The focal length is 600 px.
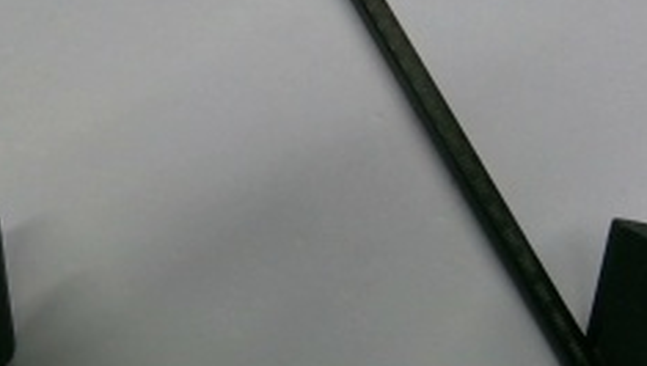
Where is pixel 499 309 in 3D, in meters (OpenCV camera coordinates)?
(0.029, 0.021, 0.104)

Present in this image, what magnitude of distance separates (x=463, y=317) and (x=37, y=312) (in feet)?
0.235

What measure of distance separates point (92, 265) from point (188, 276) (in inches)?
0.67

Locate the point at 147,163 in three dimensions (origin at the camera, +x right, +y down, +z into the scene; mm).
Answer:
(-33, -4, 107)

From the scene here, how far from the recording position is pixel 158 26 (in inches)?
4.71

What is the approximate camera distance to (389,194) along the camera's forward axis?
11.0cm

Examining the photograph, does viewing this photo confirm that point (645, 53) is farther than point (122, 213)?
Yes

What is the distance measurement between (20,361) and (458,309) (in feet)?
0.240

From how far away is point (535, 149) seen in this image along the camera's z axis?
0.384 ft

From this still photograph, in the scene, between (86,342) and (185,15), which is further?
(185,15)

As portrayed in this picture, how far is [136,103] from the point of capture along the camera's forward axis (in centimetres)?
11.2

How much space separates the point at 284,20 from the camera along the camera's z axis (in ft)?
0.405

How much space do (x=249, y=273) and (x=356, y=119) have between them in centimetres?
3.6

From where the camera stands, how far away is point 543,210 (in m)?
0.112

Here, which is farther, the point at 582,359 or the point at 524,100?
the point at 524,100

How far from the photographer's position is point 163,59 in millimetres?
117

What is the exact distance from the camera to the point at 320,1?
4.97 inches

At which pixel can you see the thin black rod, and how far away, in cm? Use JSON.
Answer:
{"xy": [433, 116], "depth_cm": 11.7}
